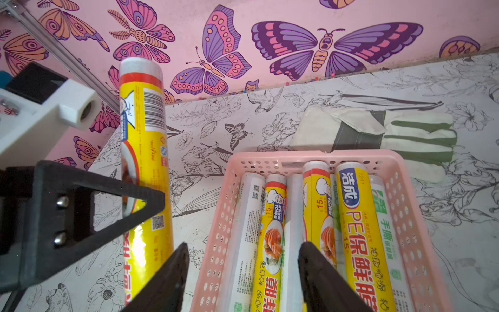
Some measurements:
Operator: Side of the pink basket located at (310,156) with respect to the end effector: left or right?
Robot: right
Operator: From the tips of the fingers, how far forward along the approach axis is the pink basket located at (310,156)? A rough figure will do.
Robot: 7 in
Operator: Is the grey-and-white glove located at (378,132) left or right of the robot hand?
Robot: right
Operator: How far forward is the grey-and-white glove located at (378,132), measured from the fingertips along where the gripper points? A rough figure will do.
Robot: 10 in
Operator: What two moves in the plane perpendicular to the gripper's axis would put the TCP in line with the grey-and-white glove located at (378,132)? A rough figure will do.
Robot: 10 in right, 1 in down
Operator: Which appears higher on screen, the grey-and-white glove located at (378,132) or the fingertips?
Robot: the grey-and-white glove located at (378,132)
